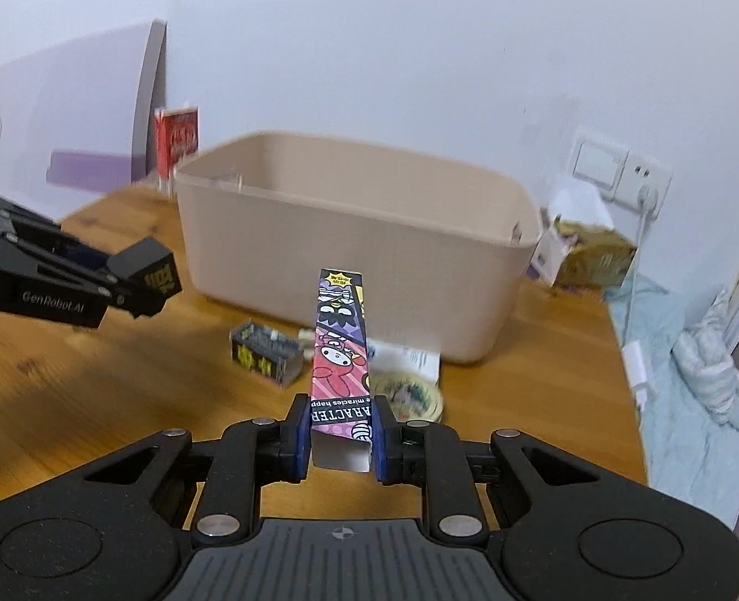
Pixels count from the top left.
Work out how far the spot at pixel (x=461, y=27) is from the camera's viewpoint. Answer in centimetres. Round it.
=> 51
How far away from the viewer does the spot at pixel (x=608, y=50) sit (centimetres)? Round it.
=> 45
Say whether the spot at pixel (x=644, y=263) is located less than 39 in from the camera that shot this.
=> yep
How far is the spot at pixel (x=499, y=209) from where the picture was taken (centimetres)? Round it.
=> 41
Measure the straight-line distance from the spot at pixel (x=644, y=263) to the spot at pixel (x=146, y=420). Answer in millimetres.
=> 729
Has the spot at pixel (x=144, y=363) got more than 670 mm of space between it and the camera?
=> nope
